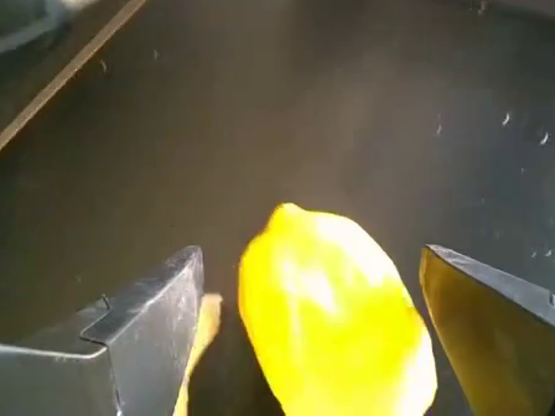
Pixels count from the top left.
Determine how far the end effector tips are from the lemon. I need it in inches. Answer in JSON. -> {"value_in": 0.6}
